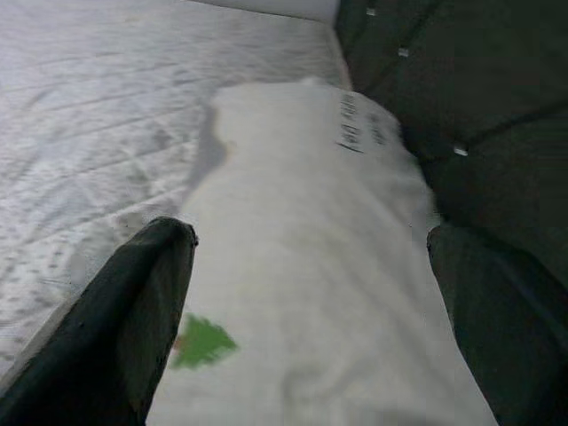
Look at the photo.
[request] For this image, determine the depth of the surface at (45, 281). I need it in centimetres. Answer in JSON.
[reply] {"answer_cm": 43.0}
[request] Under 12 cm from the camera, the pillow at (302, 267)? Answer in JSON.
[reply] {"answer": false}
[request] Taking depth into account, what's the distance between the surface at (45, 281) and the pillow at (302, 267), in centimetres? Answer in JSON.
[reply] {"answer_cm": 32.9}
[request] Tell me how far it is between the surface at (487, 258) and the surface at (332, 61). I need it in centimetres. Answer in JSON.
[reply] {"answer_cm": 104.2}
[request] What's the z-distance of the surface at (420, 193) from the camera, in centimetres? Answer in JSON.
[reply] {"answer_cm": 41.3}
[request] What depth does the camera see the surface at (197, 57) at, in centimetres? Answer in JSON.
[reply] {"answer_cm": 92.3}
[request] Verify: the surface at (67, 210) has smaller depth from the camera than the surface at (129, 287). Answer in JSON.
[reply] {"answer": false}
